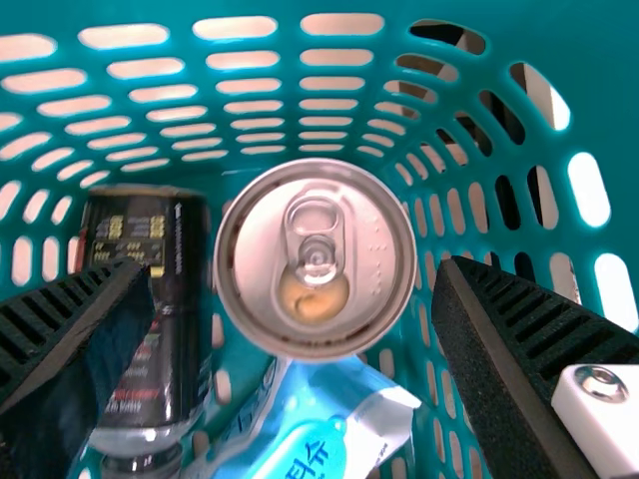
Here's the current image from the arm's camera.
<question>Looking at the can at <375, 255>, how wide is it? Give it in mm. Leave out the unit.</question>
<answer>56</answer>
